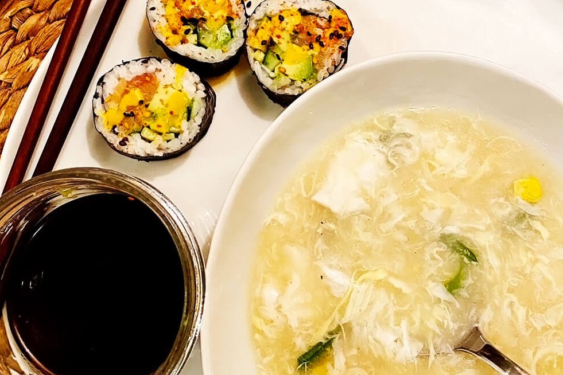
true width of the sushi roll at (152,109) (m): 0.04
